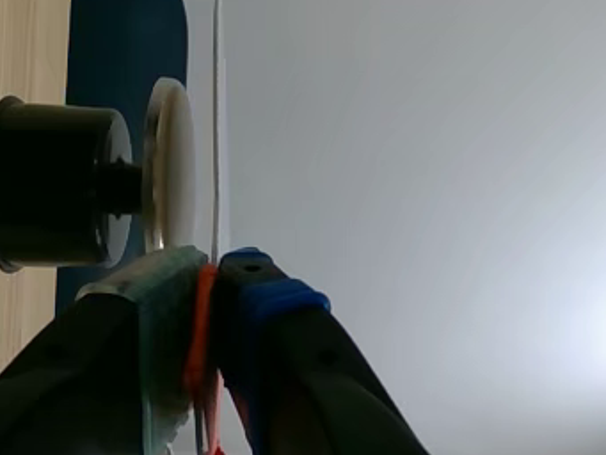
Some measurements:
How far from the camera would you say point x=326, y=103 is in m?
About 1.22 m from the camera.
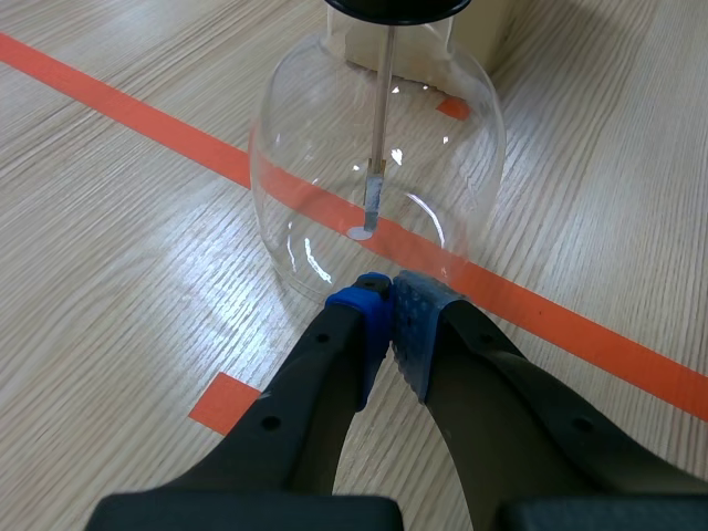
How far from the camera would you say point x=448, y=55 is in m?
About 0.26 m from the camera.
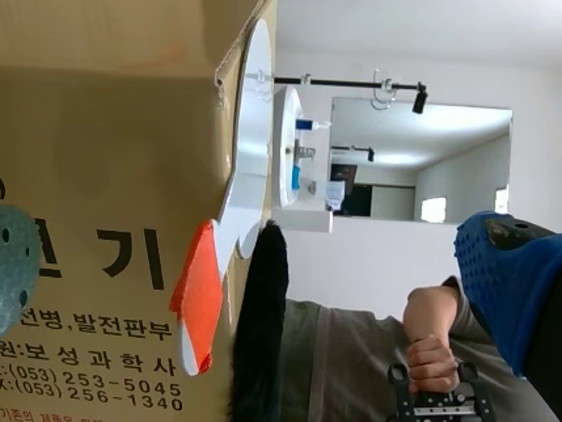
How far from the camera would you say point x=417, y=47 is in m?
About 2.28 m from the camera.
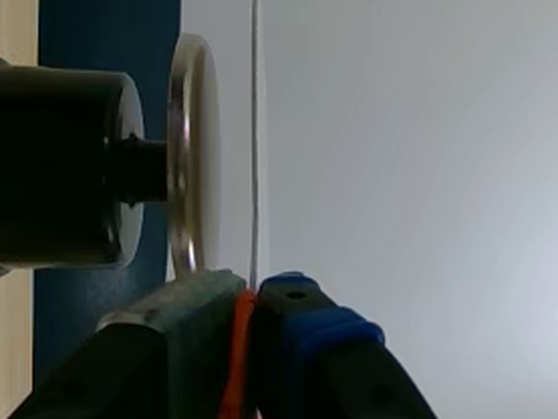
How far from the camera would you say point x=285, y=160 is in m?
About 1.41 m from the camera.
